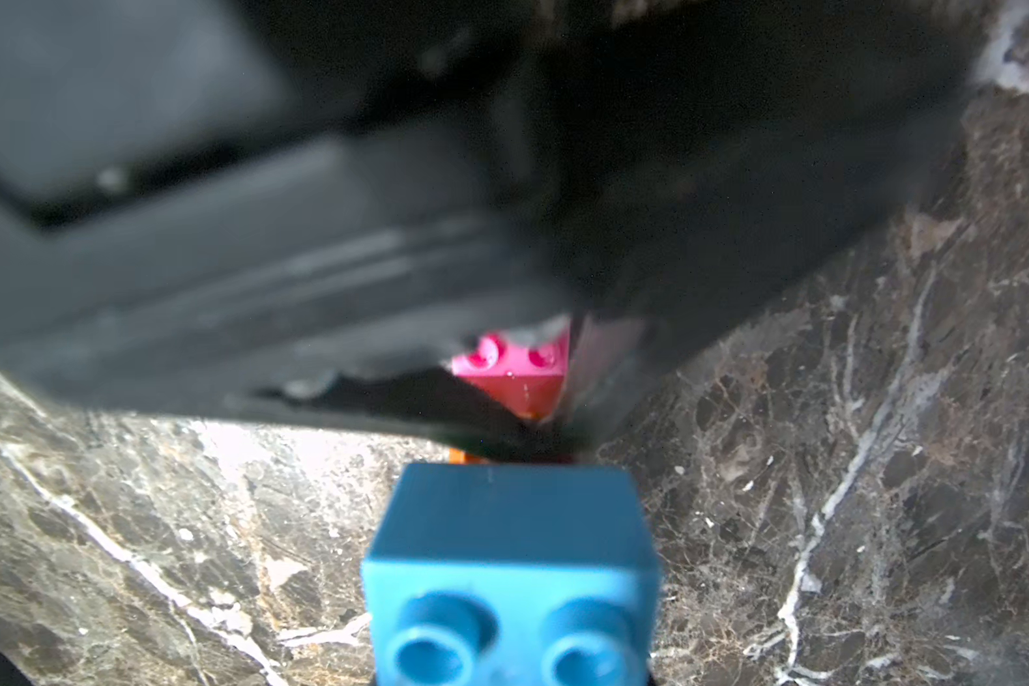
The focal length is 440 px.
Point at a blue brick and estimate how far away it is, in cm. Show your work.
Location: (512, 574)
Opposite edges: (369, 609), (655, 609)
Size in pixels = 655 - 369 = 286 px
Real size ≈ 3.1 cm
Depth = focal length · real size / size in pixels = 440 · 3.1 / 286 = 4.8 cm
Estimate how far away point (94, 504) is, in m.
0.155
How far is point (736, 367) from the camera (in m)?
0.148
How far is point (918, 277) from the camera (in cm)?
13.9
